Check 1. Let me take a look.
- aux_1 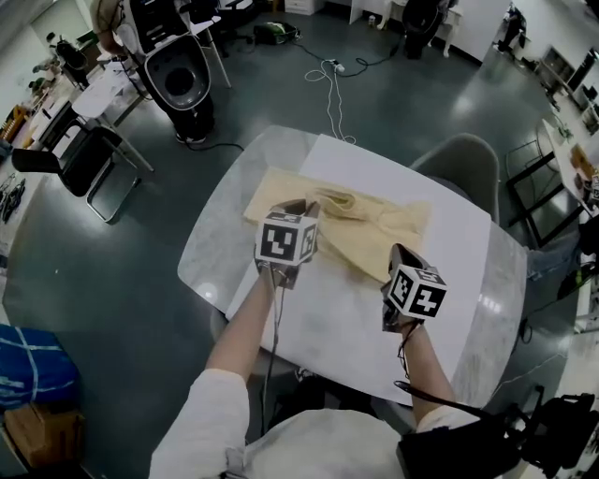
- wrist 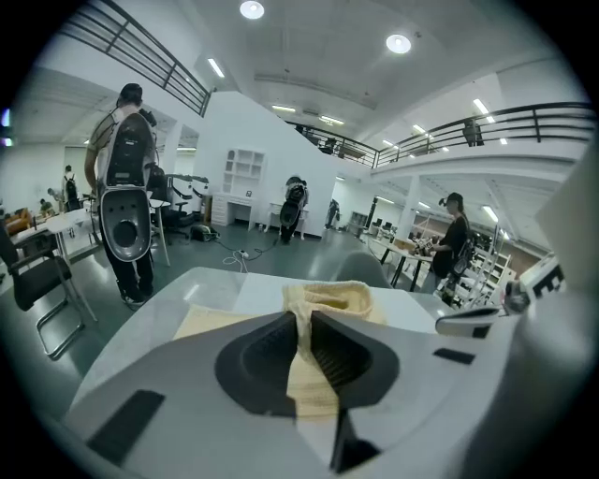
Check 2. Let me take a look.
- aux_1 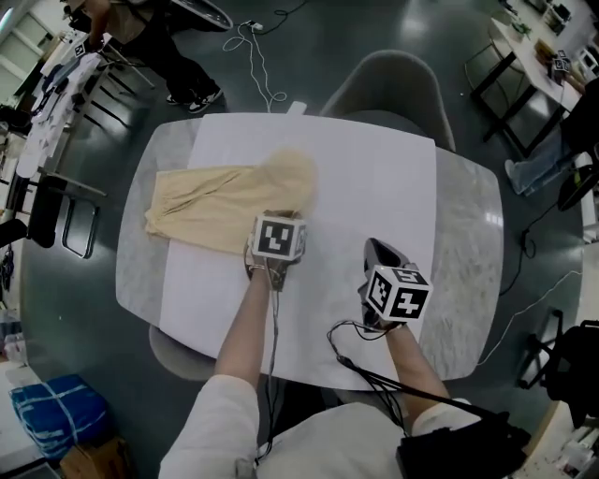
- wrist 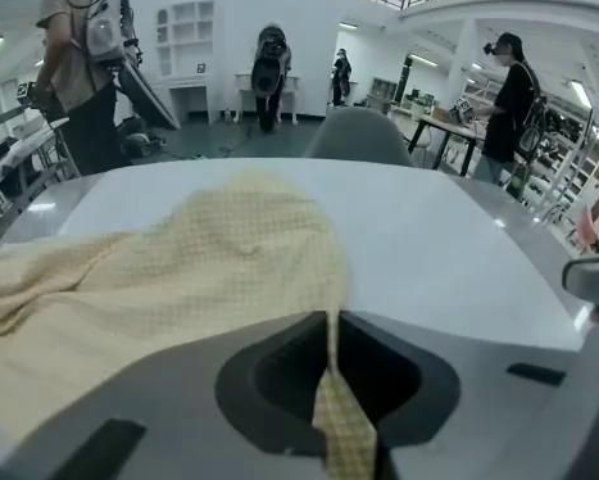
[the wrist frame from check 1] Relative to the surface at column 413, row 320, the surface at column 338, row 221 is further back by 18.5 ft.
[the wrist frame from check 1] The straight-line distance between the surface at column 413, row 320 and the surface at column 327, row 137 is 20.6 ft.
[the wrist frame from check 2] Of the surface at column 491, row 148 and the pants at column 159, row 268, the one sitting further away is the surface at column 491, row 148.
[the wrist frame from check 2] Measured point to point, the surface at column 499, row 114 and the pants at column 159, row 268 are 5.6 ft apart.
